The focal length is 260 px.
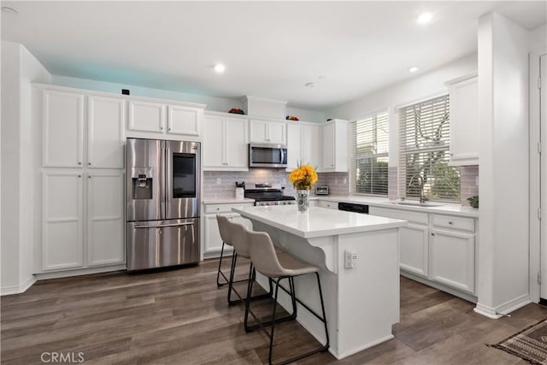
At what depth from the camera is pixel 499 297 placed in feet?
7.73

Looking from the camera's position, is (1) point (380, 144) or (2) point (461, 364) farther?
(1) point (380, 144)

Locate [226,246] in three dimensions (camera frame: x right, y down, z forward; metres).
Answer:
(-0.75, 1.01, 4.15)

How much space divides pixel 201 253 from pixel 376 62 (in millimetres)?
3520

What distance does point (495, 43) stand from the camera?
234 centimetres

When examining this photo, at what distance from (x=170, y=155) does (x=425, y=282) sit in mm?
3522

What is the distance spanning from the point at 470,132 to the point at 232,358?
3063 mm

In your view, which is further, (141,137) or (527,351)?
(141,137)

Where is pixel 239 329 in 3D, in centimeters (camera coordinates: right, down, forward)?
(-27, 117, 211)

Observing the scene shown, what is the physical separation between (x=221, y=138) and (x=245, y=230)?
2738 millimetres

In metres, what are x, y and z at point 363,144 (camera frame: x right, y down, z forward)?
(1.66, -0.69, 4.85)

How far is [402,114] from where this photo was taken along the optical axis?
4059mm

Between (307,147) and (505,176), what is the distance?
10.5ft

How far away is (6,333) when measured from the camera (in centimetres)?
208

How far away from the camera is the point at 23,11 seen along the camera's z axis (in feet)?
7.55

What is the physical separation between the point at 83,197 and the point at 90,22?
199 cm

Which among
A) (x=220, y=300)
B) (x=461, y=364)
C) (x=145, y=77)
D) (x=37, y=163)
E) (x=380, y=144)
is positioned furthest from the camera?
(x=380, y=144)

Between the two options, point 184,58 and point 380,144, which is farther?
point 380,144

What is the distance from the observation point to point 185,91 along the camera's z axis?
438 centimetres

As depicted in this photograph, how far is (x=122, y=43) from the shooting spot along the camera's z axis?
2.82 meters

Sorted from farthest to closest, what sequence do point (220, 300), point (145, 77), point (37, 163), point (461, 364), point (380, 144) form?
1. point (380, 144)
2. point (145, 77)
3. point (37, 163)
4. point (220, 300)
5. point (461, 364)

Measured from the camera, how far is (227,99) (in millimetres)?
4828

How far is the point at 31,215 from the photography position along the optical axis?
9.99 ft
